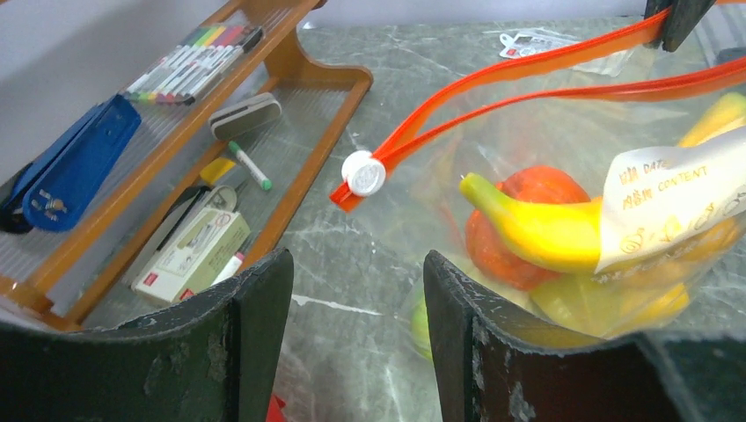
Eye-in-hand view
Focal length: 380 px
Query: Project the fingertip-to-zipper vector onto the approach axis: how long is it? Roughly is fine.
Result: 2 inches
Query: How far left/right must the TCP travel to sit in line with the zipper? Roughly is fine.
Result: Right by 5 inches
